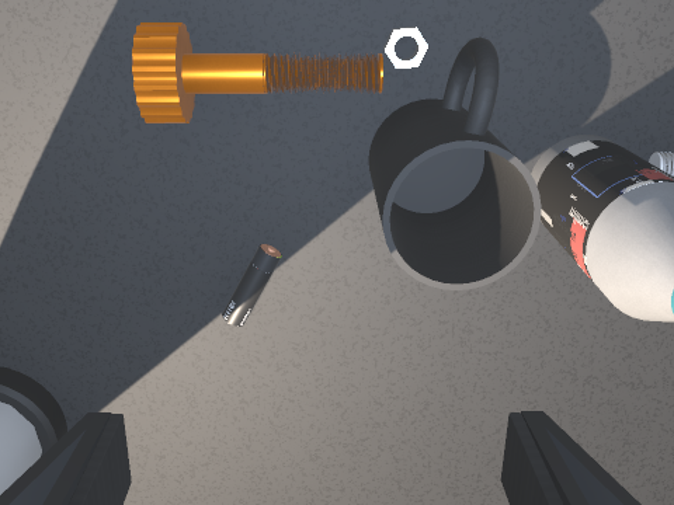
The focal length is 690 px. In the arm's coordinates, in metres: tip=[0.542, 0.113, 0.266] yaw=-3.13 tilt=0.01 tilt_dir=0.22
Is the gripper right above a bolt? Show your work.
Bolt: pixel (229, 73)
Spot straight below the gripper: (322, 119)
Error right in the picture ≈ -0.045 m
Error up in the picture ≈ 0.028 m
Picture right, in the arm's axes = (cos(yaw), sin(yaw)) = (cos(-3.13), sin(-3.13)) = (-1.000, -0.012)
Picture up, in the arm's axes = (-sin(yaw), cos(yaw)) = (0.012, -1.000)
Move = error right * picture right + error up * picture up = -0.045 * (-1.000, -0.012) + 0.028 * (0.012, -1.000) = (0.045, -0.027) m
Goal = tip + move = (0.542, 0.113) + (0.045, -0.027) = (0.587, 0.086) m
Distance to move = sqrt(0.045^2 + (-0.027)^2) = 0.052 m
Lined up (within 0.02 m)? 0.052 >= 0.02, so no
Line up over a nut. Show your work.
Nut: pixel (419, 46)
Spot straight below the gripper: (322, 119)
Error right in the picture ≈ 0.048 m
Error up in the picture ≈ 0.039 m
Picture right, in the arm's axes = (cos(yaw), sin(yaw)) = (cos(-3.13), sin(-3.13)) = (-1.000, -0.012)
Picture up, in the arm's axes = (-sin(yaw), cos(yaw)) = (0.012, -1.000)
Move = error right * picture right + error up * picture up = 0.048 * (-1.000, -0.012) + 0.039 * (0.012, -1.000) = (-0.048, -0.040) m
Goal = tip + move = (0.542, 0.113) + (-0.048, -0.040) = (0.494, 0.073) m
Distance to move = sqrt((-0.048)^2 + (-0.040)^2) = 0.062 m
Lined up before moving (within 0.02 m)? 0.062 >= 0.02, so no
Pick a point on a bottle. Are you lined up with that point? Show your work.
Bottle: pixel (650, 241)
Spot straight below the gripper: (322, 119)
Error right in the picture ≈ 0.128 m
Error up in the picture ≈ -0.021 m
Picture right, in the arm's axes = (cos(yaw), sin(yaw)) = (cos(-3.13), sin(-3.13)) = (-1.000, -0.012)
Picture up, in the arm's axes = (-sin(yaw), cos(yaw)) = (0.012, -1.000)
Move = error right * picture right + error up * picture up = 0.128 * (-1.000, -0.012) + (-0.021) * (0.012, -1.000) = (-0.128, 0.019) m
Goal = tip + move = (0.542, 0.113) + (-0.128, 0.019) = (0.414, 0.132) m
Distance to move = sqrt((-0.128)^2 + 0.019^2) = 0.129 m
Lined up (within 0.02 m)? 0.129 >= 0.02, so no
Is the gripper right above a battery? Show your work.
Battery: pixel (252, 285)
Spot straight below the gripper: (322, 119)
Error right in the picture ≈ -0.039 m
Error up in the picture ≈ -0.092 m
Picture right, in the arm's axes = (cos(yaw), sin(yaw)) = (cos(-3.13), sin(-3.13)) = (-1.000, -0.012)
Picture up, in the arm's axes = (-sin(yaw), cos(yaw)) = (0.012, -1.000)
Move = error right * picture right + error up * picture up = -0.039 * (-1.000, -0.012) + (-0.092) * (0.012, -1.000) = (0.038, 0.092) m
Goal = tip + move = (0.542, 0.113) + (0.038, 0.092) = (0.580, 0.205) m
Distance to move = sqrt(0.038^2 + 0.092^2) = 0.100 m
Lined up (within 0.02 m)? 0.100 >= 0.02, so no
